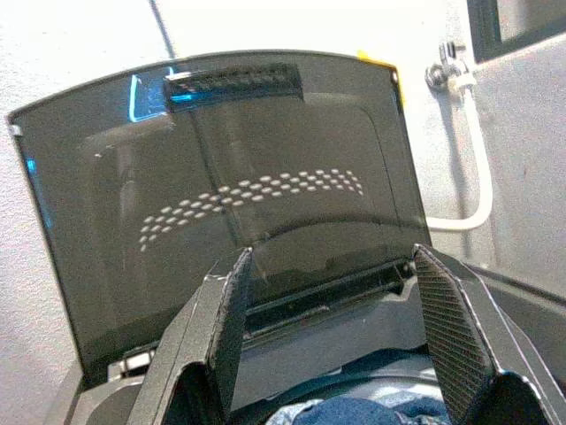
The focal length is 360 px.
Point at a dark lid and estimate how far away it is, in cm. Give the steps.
Pixel: (292, 168)
Edge pixels: (49, 245), (407, 139)
Apparent size = sqrt((407 - 49)^2 + (245 - 139)^2) = 373 px
True size: about 42.1 cm
Distance = focal length * true size / apparent size = 360 * 42.1 / 373 = 40.6 cm
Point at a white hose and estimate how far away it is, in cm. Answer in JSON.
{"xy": [472, 220], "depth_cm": 53.4}
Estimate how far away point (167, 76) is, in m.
0.355
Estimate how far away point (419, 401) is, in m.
0.355
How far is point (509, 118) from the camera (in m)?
0.701
